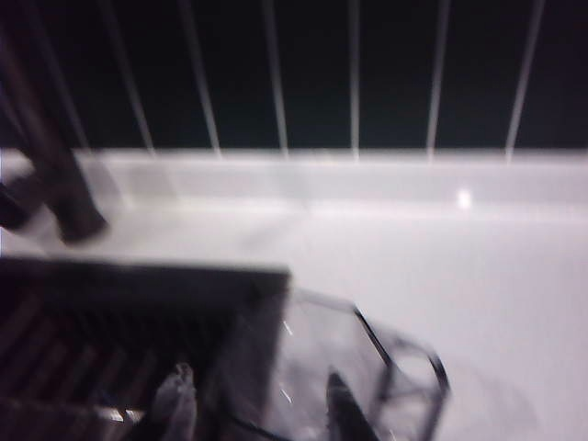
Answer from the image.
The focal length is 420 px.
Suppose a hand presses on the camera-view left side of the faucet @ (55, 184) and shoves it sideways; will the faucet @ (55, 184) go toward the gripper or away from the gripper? toward the gripper
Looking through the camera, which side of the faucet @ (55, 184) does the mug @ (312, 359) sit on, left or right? right
